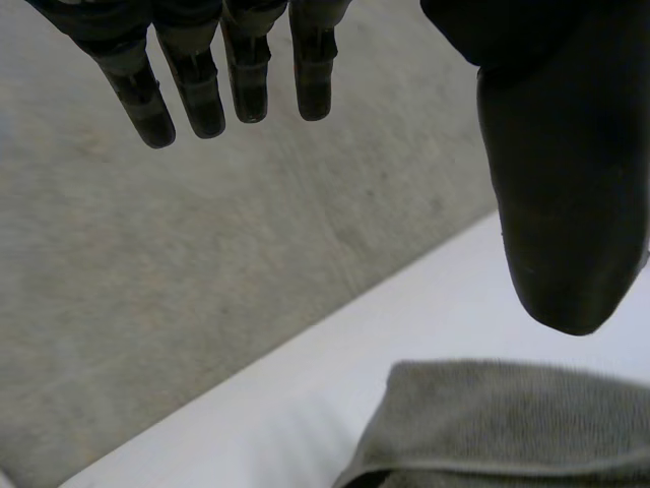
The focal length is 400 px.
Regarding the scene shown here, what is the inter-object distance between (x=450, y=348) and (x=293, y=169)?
1.181 feet

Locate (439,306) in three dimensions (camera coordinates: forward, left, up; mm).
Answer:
(560, -159, -83)

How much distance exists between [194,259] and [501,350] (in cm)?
43.7

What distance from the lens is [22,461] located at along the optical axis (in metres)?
0.557

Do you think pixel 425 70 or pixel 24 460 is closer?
pixel 24 460

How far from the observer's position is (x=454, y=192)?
75.1 cm

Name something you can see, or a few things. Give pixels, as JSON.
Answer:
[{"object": "towel", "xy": [508, 426]}]

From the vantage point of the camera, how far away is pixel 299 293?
2.192 feet

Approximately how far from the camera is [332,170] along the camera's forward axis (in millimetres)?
664

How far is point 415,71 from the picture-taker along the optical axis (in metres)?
0.696

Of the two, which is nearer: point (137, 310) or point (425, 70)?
point (137, 310)

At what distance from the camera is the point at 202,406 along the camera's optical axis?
0.592 meters

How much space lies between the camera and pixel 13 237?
526 millimetres

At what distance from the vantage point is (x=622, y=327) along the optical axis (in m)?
0.394

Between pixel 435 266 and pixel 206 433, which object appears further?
pixel 435 266

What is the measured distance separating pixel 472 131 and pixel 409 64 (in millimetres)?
175

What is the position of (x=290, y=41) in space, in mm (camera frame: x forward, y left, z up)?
(618, 55, 321)

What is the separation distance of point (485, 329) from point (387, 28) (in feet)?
1.691
